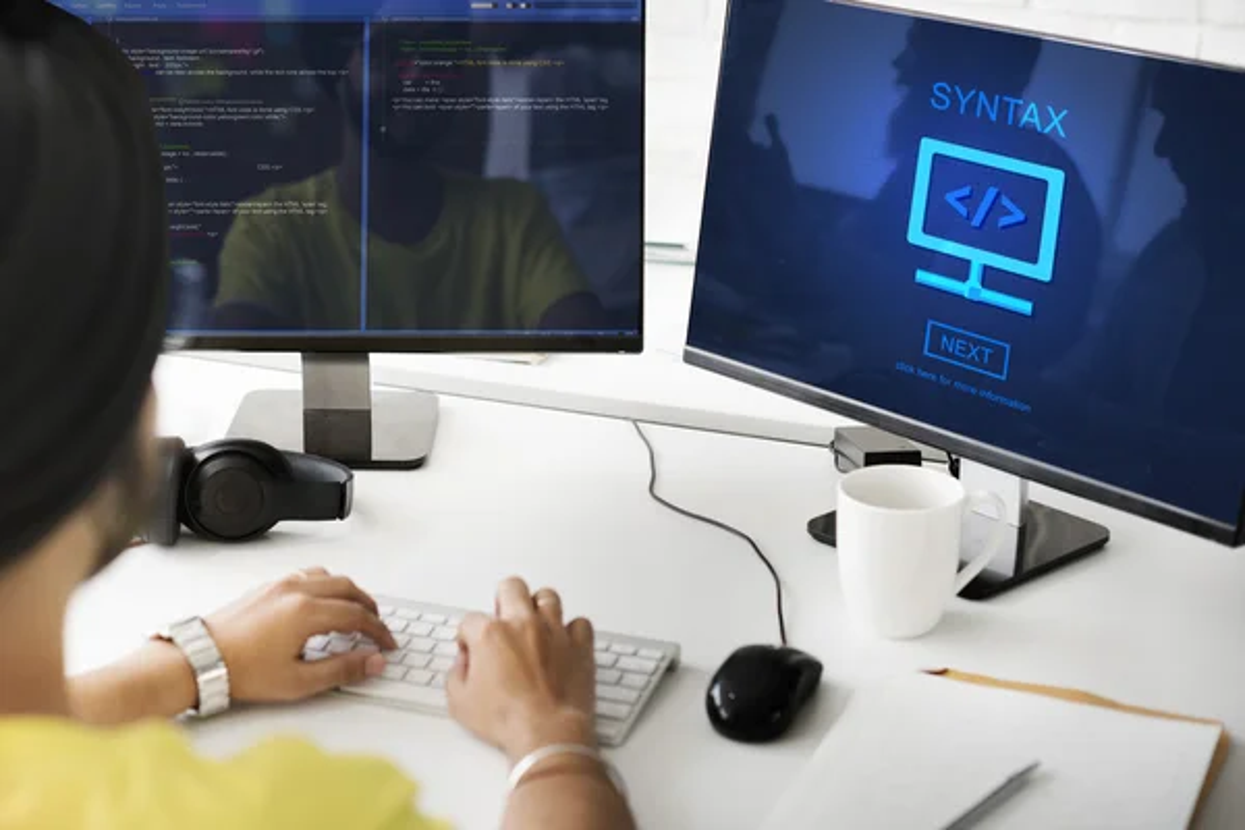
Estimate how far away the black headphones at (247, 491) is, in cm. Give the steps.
Edge pixels: (155, 491), (353, 494)
Actual size ≈ 14.3 cm
Size in the image = √((353 − 155)² + (494 − 491)²) = 198 px
Focal length ≈ 2650 px
Distance = focal length × actual size ÷ size in the image = 2650 × 14.3 ÷ 198 = 191.4 cm
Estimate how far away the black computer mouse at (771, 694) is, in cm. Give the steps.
Edge pixels: (706, 692), (815, 692)
Actual size ≈ 6.9 cm
Size in the image = 815 − 706 = 109 px
Distance = focal length × actual size ÷ size in the image = 2650 × 6.9 ÷ 109 = 167.8 cm
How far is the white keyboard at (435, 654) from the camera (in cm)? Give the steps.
Edge pixels: (309, 640), (652, 697)
Actual size ≈ 22.7 cm
Size in the image = √((652 − 309)² + (697 − 640)²) = 348 px
Distance = focal length × actual size ÷ size in the image = 2650 × 22.7 ÷ 348 = 172.9 cm
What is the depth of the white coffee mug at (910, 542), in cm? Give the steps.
Edge pixels: (911, 465), (911, 638)
Actual size ≈ 11.6 cm
Size in the image = 638 − 465 = 173 px
Distance = focal length × actual size ÷ size in the image = 2650 × 11.6 ÷ 173 = 177.7 cm
